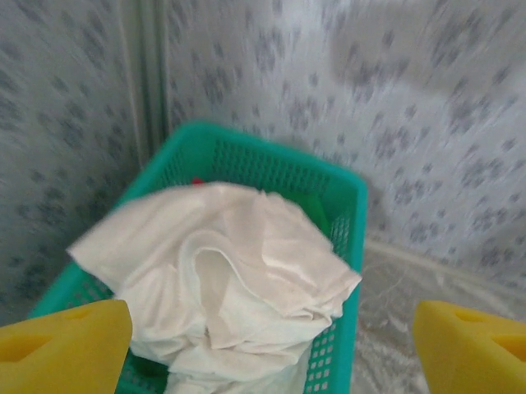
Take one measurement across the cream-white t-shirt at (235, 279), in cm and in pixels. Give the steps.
Real size ≈ 21.3 cm
Opposite edges: (138, 355), (311, 221)
Apparent size = √((311 − 138)² + (355 − 221)²) = 219 px
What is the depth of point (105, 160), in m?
0.402
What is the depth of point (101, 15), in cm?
31.9
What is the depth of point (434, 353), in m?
0.083
